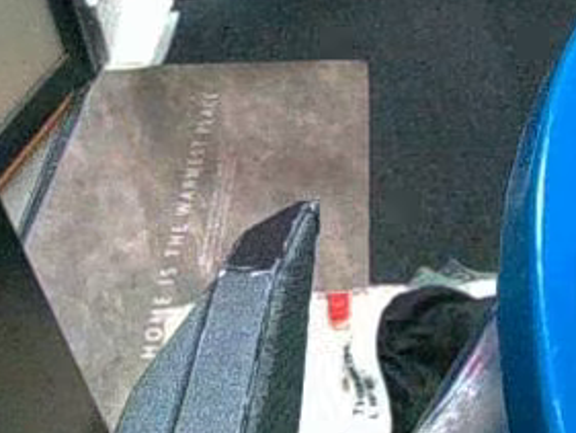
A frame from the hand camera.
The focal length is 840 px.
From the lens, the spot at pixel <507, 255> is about 0.122 meters away.
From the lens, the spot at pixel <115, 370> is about 0.792 meters away.
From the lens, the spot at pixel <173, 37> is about 1.160 meters away.
